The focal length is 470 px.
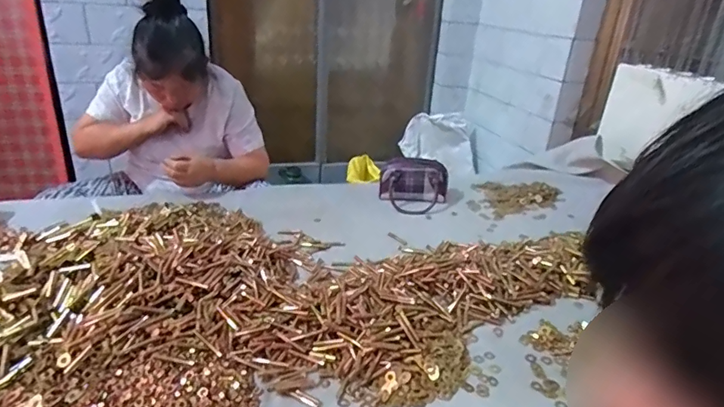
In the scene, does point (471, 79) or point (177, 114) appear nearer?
point (177, 114)

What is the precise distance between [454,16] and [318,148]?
799 millimetres

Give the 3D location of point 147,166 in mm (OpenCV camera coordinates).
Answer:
(-628, -107, 1369)

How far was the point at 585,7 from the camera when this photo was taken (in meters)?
1.43

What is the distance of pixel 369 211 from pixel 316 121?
981mm

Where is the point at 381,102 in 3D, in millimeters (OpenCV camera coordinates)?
(93, -469, 2185)

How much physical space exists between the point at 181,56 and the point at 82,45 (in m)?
0.72

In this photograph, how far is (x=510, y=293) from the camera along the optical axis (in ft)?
2.73

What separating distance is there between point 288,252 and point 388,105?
1389mm

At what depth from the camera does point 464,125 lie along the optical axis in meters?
1.97

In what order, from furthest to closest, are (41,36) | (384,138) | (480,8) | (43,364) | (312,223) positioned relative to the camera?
(384,138) → (480,8) → (41,36) → (312,223) → (43,364)

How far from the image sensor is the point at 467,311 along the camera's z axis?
0.81m

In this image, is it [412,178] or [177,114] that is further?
[177,114]

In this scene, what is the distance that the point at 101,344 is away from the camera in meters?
0.64

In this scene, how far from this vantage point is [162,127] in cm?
130.9

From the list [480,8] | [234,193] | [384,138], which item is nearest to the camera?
[234,193]

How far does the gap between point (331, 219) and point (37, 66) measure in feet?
4.32

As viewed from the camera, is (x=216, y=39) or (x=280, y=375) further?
(x=216, y=39)

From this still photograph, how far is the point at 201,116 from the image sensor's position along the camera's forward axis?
1.33 metres

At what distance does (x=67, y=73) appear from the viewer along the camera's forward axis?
1.64 metres

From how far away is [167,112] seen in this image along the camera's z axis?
127.9cm

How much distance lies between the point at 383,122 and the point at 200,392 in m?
1.77

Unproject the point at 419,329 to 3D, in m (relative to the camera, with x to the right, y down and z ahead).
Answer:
(0.090, 0.197, 0.733)
